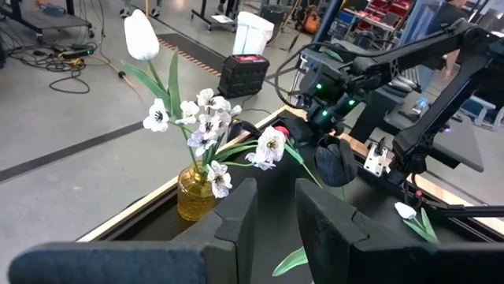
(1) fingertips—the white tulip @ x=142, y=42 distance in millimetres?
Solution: Around 242 millimetres.
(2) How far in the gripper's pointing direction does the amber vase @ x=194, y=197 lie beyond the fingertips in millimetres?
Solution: Around 265 millimetres.
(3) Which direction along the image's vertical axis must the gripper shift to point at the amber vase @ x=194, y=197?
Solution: Down.
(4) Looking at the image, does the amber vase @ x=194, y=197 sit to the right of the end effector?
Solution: No.
